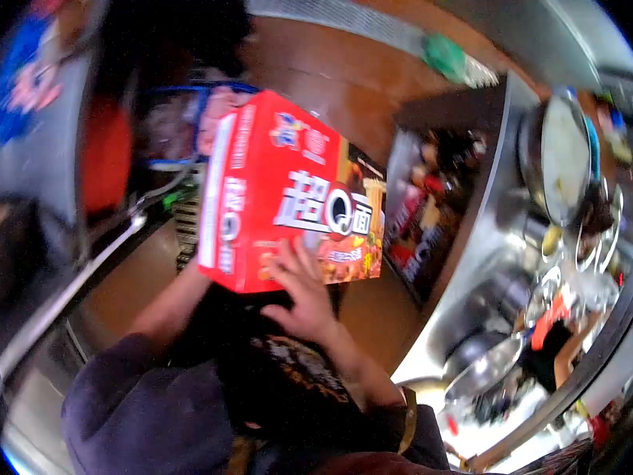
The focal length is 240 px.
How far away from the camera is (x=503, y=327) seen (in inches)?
22.29

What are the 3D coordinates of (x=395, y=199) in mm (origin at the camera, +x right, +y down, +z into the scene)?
(339, -164, 1000)

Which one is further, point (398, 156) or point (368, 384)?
point (398, 156)

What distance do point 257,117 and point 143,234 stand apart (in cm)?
89.4

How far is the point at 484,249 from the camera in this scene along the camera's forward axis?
1.567 ft

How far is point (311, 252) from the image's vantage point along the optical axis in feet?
1.28

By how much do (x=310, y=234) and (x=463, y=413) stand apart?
2213 mm

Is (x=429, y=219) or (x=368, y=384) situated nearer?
(x=368, y=384)

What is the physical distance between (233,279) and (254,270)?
0.104 ft

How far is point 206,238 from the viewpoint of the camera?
361mm

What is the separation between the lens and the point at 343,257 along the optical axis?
18.95 inches

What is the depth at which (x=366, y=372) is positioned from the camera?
371mm

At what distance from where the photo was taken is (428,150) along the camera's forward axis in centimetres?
86.4

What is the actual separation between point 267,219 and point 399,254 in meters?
0.79

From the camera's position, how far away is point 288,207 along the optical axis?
0.35 metres

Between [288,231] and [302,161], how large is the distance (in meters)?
0.11

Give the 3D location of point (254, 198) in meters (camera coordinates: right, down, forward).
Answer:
(-0.082, -0.053, 0.315)

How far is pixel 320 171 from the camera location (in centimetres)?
40.5

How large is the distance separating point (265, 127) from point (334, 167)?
0.524 ft

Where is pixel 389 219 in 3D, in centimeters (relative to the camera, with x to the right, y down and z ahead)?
(32.0, -8.0, 103.3)
